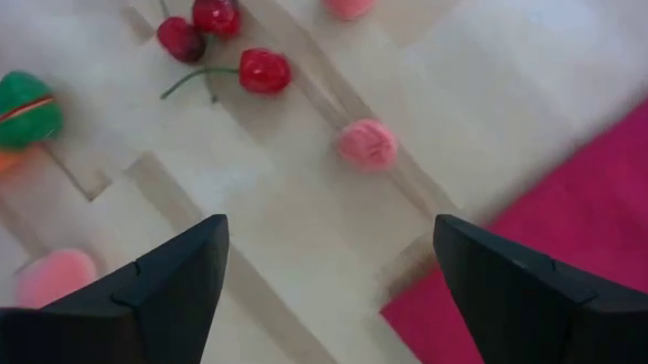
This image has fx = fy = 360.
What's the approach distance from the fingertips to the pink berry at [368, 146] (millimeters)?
Moving straight along its axis, the tool tip reaches the level of the pink berry at [368, 146] after 66 mm.
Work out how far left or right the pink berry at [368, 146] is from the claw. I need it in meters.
Lining my fingers up with the pink berry at [368, 146] takes a sideways move of 0.018 m right.
